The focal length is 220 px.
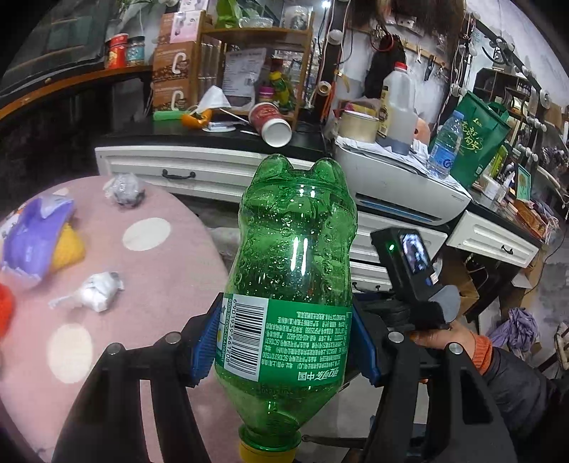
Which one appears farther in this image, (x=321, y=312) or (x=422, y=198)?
(x=422, y=198)

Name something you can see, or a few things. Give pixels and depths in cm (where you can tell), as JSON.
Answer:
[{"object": "empty green plastic bottle", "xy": [295, 270], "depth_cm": 8.1}, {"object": "pink dotted cloth", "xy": [156, 256], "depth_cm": 22.3}, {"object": "cluttered counter", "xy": [228, 138], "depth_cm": 48.7}, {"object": "grey foil ball", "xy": [124, 187], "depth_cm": 26.1}, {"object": "purple wrapper", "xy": [32, 231]}, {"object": "crumpled white paper", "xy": [94, 290]}]

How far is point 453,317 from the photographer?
15.6 cm

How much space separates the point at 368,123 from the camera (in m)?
0.471

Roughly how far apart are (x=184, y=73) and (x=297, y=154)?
57.5 cm

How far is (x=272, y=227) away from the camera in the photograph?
3.46 inches

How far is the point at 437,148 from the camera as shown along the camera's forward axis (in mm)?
422

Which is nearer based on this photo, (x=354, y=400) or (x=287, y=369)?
(x=287, y=369)

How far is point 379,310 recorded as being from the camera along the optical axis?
0.617 ft

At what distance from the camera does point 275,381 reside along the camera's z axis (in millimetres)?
67

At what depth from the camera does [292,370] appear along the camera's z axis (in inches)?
2.71

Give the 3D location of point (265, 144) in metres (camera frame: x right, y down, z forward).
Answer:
(-0.047, -0.223, 0.484)

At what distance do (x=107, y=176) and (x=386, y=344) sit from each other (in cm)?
55.0

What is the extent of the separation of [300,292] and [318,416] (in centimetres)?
83.9

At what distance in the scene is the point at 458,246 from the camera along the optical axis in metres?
0.602

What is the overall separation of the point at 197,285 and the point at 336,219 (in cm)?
16.8

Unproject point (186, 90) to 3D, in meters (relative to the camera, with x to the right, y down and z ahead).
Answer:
(-0.366, -0.551, 0.612)

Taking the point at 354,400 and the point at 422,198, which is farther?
the point at 354,400
